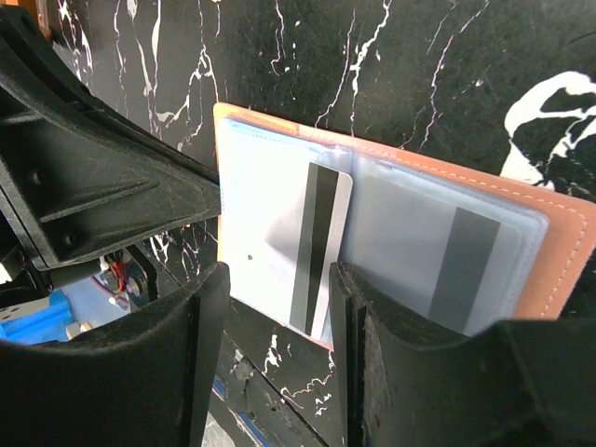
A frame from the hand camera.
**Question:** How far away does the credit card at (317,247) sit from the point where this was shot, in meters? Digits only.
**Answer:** 0.153

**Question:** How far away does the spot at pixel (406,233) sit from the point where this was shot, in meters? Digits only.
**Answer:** 0.124

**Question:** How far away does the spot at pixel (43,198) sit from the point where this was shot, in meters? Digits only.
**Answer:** 0.150

